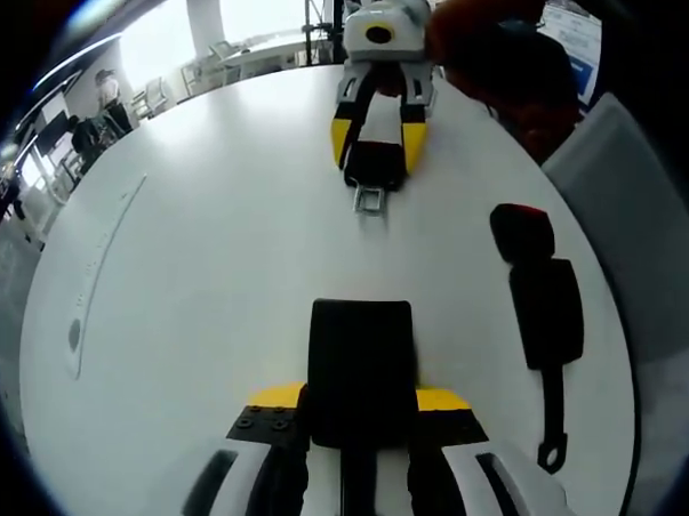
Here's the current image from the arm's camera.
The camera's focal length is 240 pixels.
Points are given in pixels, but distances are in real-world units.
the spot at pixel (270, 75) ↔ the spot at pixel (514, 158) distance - 24 inches.
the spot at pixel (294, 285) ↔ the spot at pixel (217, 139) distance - 11 inches.
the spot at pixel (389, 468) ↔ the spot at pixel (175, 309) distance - 7 inches.
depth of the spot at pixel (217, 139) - 11 inches.
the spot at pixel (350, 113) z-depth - 8 inches.
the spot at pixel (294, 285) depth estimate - 6 inches.
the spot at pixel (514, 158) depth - 9 inches.
